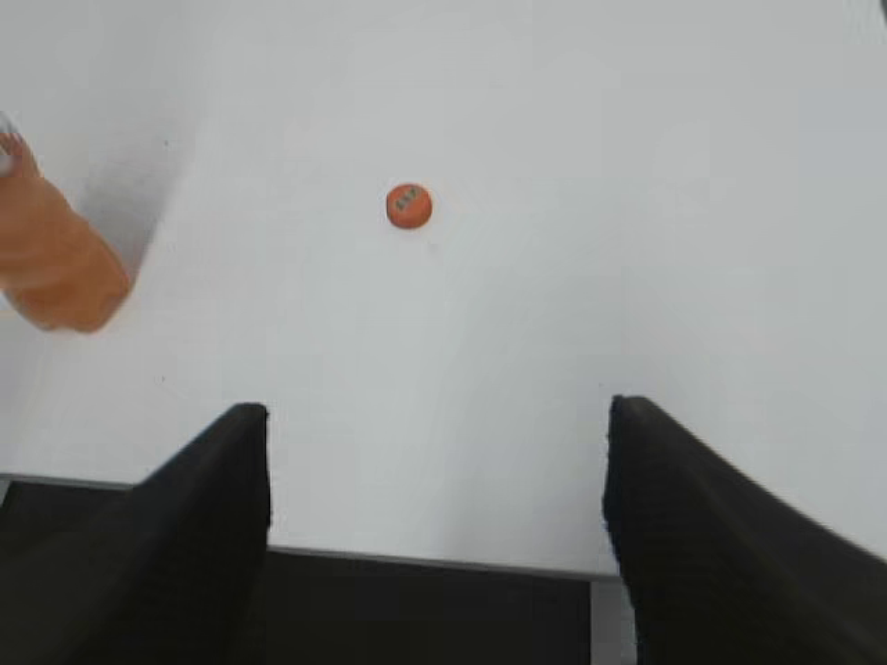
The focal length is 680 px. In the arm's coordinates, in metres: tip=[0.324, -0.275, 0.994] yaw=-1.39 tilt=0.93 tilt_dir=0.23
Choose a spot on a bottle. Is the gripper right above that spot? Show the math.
Bottle: pixel (63, 277)
Where the gripper would land: (466, 600)
Gap right in the image: about -0.211 m
Gap up in the image: about 0.159 m
Image right, in the arm's axes = (cos(yaw), sin(yaw)) = (cos(-1.39), sin(-1.39)) = (0.180, -0.984)
Image up, in the arm's axes = (-sin(yaw), cos(yaw)) = (0.984, 0.180)
Move = gap right * image right + gap up * image up = -0.211 * (0.180, -0.984) + 0.159 * (0.984, 0.180) = (0.118, 0.236) m
Goal = tip + move = (0.324, -0.275) + (0.118, 0.236) = (0.442, -0.039) m
Distance to move = sqrt(0.118^2 + 0.236^2) = 0.264 m
Lined up (within 0.02 m)? 0.264 >= 0.02, so no
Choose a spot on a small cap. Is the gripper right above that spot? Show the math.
Small cap: pixel (408, 200)
Where the gripper would land: (466, 600)
Gap right in the image: about -0.027 m
Gap up in the image: about 0.223 m
Image right, in the arm's axes = (cos(yaw), sin(yaw)) = (cos(-1.39), sin(-1.39)) = (0.180, -0.984)
Image up, in the arm's axes = (-sin(yaw), cos(yaw)) = (0.984, 0.180)
Move = gap right * image right + gap up * image up = -0.027 * (0.180, -0.984) + 0.223 * (0.984, 0.180) = (0.215, 0.067) m
Goal = tip + move = (0.324, -0.275) + (0.215, 0.067) = (0.539, -0.208) m
Distance to move = sqrt(0.215^2 + 0.067^2) = 0.225 m
Lined up (within 0.02 m)? 0.225 >= 0.02, so no
